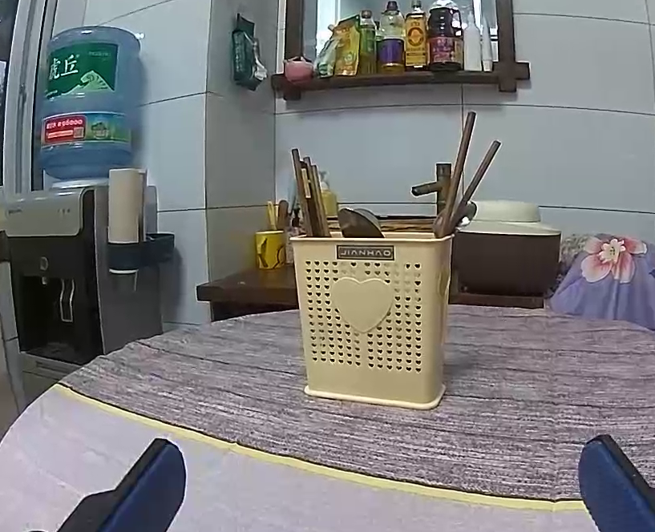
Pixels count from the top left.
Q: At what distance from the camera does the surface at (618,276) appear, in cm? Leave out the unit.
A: 83.5
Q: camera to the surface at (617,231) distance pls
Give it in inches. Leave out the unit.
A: 49.4
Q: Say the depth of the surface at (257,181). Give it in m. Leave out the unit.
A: 1.468
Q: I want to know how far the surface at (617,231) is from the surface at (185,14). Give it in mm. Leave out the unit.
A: 1355
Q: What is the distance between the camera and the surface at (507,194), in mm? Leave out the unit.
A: 1353
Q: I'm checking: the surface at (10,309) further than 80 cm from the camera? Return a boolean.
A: true
